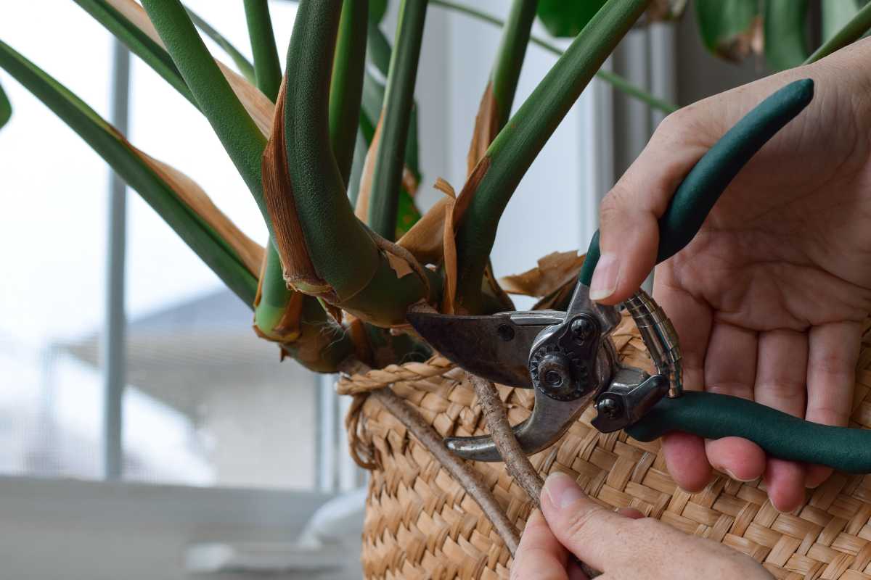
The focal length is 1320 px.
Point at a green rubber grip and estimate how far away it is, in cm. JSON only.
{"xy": [716, 172], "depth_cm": 46.8}
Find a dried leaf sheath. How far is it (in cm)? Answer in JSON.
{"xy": [287, 212], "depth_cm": 48.9}
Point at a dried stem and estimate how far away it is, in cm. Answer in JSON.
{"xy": [443, 457], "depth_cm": 55.6}
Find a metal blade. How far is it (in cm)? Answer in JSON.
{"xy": [488, 341], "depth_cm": 52.7}
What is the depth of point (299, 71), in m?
0.476
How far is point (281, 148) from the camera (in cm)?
48.4
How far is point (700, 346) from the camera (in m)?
0.584
